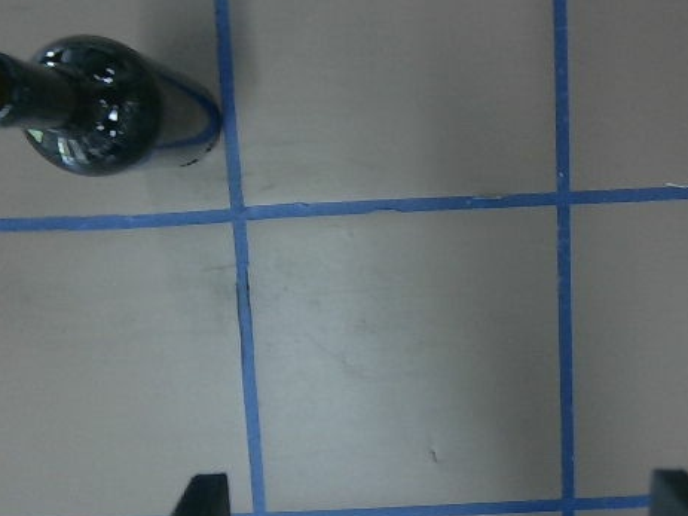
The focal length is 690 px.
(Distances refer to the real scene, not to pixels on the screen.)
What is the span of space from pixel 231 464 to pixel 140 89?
30.9 centimetres

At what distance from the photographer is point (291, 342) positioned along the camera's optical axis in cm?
52.4

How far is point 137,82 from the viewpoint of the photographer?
35.1 cm

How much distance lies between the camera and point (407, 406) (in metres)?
0.53

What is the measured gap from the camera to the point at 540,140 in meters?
0.49

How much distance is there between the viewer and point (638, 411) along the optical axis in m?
0.52

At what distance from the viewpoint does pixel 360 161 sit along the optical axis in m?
0.50

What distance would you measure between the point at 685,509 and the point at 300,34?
0.43 meters

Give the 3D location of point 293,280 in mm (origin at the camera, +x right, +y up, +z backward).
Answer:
(-37, -16, -516)

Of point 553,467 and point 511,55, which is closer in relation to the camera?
point 511,55

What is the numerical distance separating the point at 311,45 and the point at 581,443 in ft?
1.19

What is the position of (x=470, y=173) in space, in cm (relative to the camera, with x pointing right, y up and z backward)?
(9.2, 6.2, -49.7)

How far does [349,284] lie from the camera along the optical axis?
51.4cm

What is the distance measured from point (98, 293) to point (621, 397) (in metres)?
0.40

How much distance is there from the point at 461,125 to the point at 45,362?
14.12 inches

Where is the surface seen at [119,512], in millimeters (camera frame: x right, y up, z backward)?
(-174, -197, -551)

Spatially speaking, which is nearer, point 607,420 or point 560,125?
point 560,125

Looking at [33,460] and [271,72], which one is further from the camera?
[33,460]

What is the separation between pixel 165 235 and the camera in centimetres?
51.7

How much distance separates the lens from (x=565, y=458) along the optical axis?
526 mm

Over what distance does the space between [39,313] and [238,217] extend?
0.17 meters
